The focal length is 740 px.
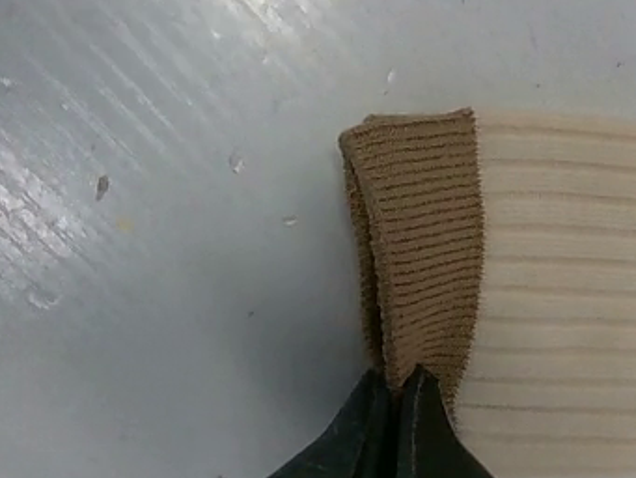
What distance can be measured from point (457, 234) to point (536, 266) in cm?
1.9

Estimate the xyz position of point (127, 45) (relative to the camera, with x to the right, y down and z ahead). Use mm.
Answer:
(-33, -33, 137)

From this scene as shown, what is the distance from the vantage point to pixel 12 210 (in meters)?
0.14

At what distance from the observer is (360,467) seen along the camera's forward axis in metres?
0.09

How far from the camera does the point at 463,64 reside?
0.14 m

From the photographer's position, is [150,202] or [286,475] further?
[150,202]

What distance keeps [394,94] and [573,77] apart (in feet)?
0.12

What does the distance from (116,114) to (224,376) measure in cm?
5.2

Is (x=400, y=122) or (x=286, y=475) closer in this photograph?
(x=286, y=475)

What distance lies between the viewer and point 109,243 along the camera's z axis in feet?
0.46

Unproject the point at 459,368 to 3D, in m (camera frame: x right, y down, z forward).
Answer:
(0.029, 0.026, 0.146)

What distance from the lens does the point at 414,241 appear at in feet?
0.45

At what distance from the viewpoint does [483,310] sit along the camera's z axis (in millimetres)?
146

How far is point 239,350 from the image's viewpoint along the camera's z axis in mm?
146

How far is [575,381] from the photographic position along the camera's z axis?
0.15 meters

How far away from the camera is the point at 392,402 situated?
126 millimetres

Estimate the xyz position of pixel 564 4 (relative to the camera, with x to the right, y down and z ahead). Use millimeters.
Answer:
(49, -46, 143)

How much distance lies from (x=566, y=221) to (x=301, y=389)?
0.209ft

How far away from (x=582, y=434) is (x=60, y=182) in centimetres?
11.7

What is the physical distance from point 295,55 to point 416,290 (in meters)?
0.05

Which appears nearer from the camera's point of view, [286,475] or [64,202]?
[286,475]
